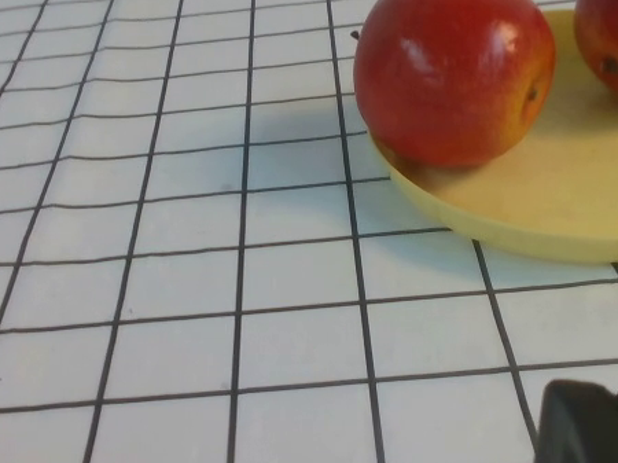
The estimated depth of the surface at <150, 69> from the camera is 48.5 cm.
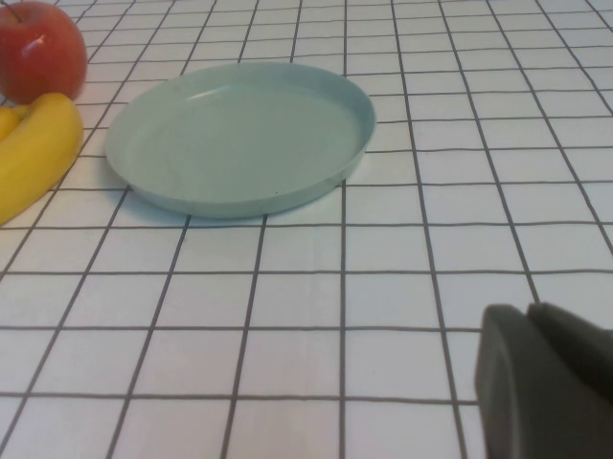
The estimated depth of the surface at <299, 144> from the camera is 40.9 cm.
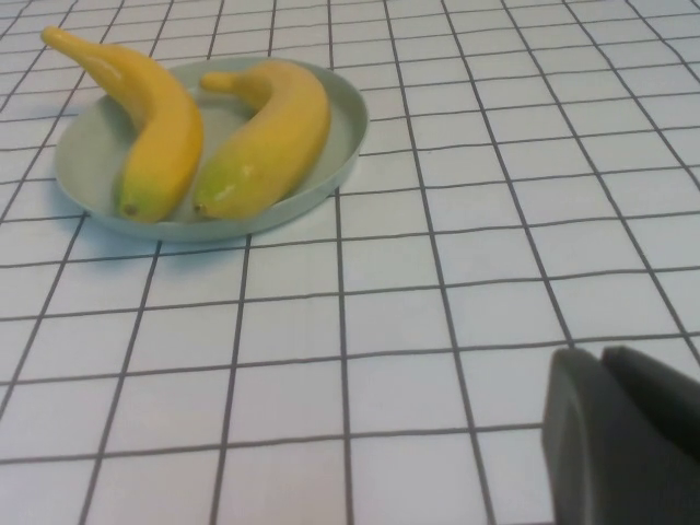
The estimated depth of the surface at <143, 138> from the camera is 34.4 cm.
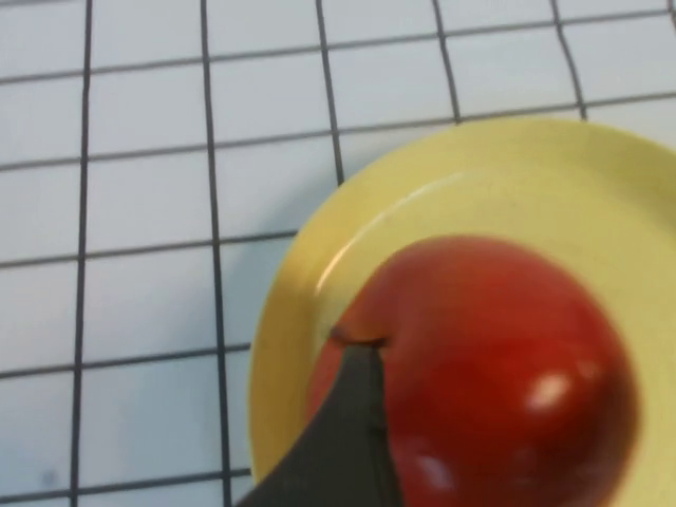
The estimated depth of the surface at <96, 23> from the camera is 27.9 cm.
